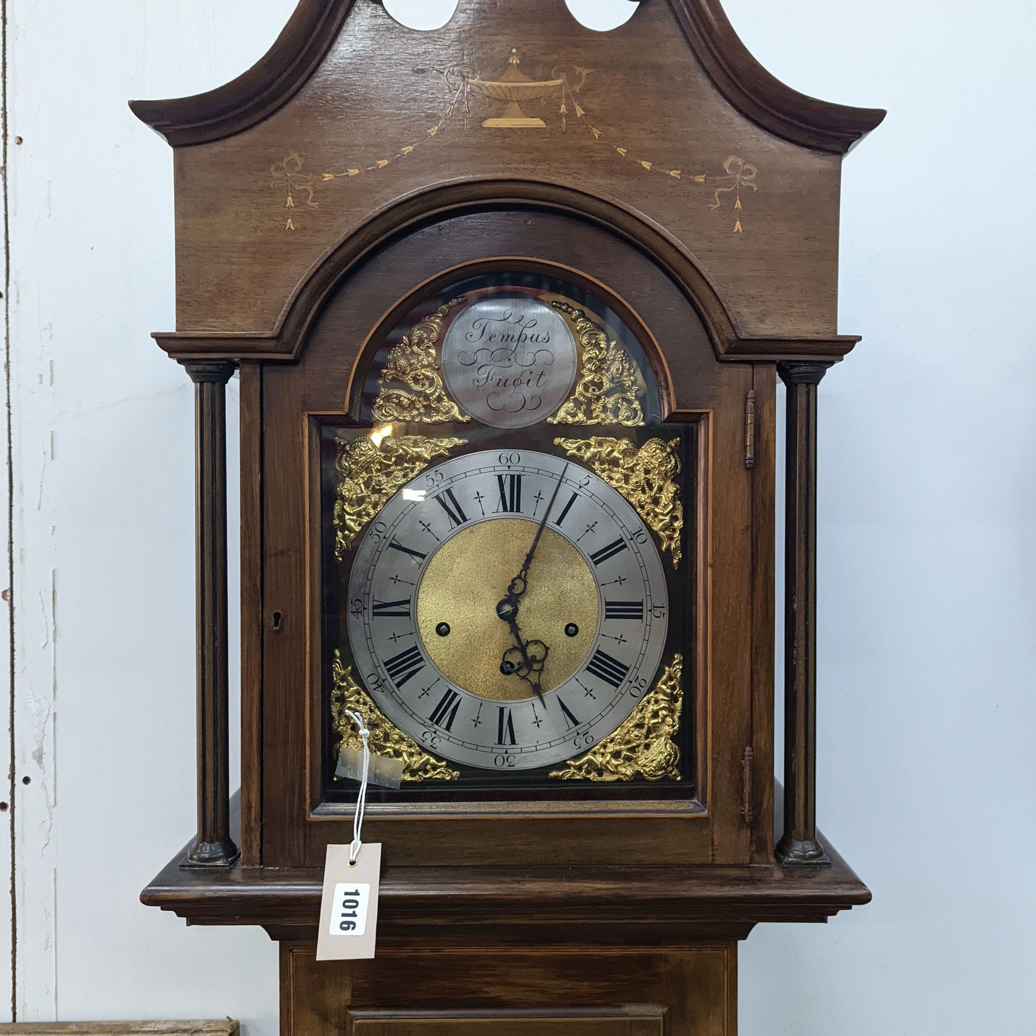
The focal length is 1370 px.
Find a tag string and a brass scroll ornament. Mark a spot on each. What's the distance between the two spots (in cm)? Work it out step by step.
Tag string: at (361, 788), depth ≈ 96.3 cm
Brass scroll ornament: at (638, 739), depth ≈ 98.0 cm
Gap in the image plane ≈ 19.8 cm
Depth gap = 98.0 - 96.3 = 1.7 cm
Straight-line distance = √(gap in the image plane² + depth gap²) = √(19.8² + 1.7²) = 19.9 cm
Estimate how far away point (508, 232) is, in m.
0.957
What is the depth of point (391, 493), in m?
0.970
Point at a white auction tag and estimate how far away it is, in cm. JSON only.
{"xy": [349, 903], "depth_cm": 93.7}
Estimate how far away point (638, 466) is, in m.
0.976
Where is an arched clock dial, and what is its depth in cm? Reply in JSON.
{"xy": [507, 608], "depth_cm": 97.3}
